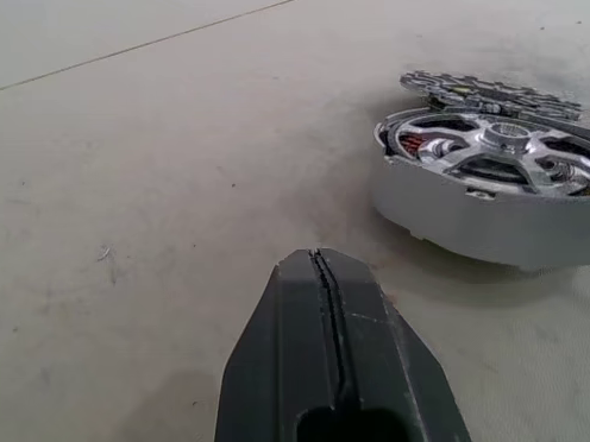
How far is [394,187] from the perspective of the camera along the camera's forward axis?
15.6 centimetres

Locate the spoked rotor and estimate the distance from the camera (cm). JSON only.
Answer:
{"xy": [503, 152], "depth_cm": 16.0}

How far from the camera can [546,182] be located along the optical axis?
14.4 cm

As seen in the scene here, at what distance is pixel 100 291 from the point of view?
13.2cm

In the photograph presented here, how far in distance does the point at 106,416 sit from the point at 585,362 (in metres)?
0.117

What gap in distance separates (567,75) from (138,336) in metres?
0.301

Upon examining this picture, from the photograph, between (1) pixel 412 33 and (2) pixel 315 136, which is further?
(1) pixel 412 33

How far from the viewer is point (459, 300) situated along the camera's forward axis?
0.447ft

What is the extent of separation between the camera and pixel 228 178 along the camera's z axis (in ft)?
0.593

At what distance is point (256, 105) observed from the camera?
23.3 centimetres

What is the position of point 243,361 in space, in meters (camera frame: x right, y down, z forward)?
(-0.007, 0.020, 0.066)

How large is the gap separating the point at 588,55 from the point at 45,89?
346mm

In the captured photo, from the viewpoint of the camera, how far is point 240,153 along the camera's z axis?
19.6cm

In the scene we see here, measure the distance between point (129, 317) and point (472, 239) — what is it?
101 millimetres

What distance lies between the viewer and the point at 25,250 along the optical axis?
0.473 ft

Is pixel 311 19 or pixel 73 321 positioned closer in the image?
pixel 73 321

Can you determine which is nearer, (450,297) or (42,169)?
(450,297)

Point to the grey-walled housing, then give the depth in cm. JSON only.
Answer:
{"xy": [496, 218], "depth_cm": 13.7}

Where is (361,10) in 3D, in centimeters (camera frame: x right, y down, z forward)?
(5.3, -17.2, 38.5)
